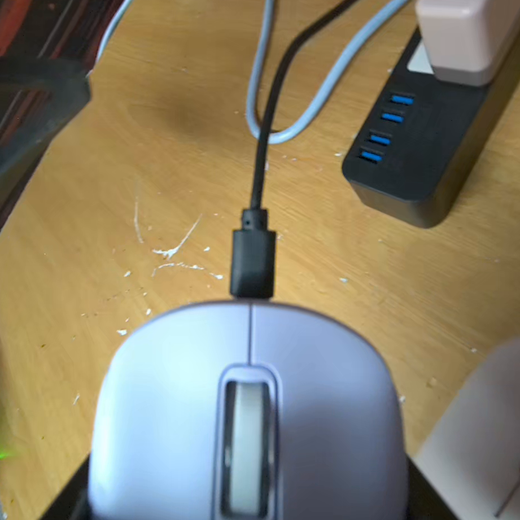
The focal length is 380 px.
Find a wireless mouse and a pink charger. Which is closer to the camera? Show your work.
Wireless mouse: pixel (247, 431), depth ≈ 6.4 cm
Pink charger: pixel (474, 10), depth ≈ 14.3 cm
Depths: 6.4 < 14.3
Answer: wireless mouse
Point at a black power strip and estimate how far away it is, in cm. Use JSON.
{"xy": [432, 138], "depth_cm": 17.1}
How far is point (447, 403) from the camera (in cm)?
16.5
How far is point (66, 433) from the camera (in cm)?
30.6
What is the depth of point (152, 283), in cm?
30.1
